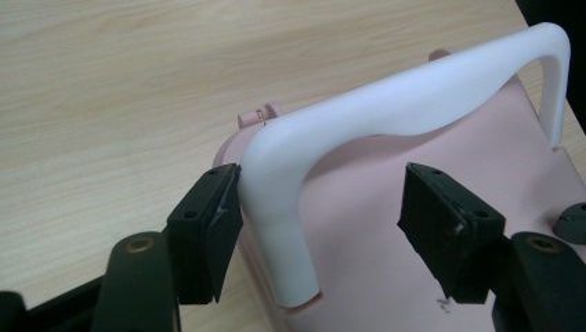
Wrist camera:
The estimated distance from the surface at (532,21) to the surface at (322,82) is 39.7 centimetres.
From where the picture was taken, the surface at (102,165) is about 25.3 centimetres away.
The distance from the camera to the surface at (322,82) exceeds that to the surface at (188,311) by 8.5 centimetres.
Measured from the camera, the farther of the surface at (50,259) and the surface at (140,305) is the surface at (50,259).
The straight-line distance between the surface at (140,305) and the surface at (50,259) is 24.6 centimetres.
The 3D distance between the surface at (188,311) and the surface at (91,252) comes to 9.1 centimetres.
